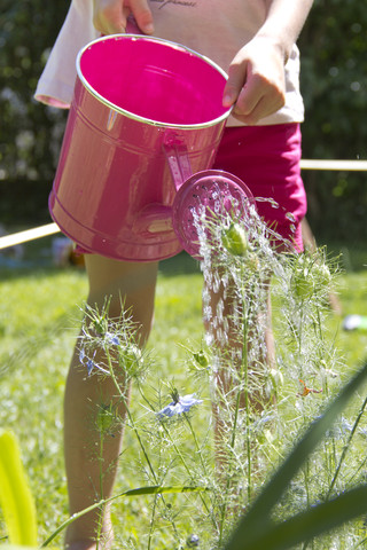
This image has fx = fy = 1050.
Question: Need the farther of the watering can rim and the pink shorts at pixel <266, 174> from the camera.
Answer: The pink shorts.

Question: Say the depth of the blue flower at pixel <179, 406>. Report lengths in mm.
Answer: Approximately 915 millimeters.

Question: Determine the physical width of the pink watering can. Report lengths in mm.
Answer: Approximately 199 millimeters.

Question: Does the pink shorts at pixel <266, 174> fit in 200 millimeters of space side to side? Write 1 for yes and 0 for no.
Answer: 0

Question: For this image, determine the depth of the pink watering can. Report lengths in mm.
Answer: Approximately 1045 millimeters.

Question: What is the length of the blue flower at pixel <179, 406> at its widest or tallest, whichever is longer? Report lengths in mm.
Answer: Approximately 40 millimeters.

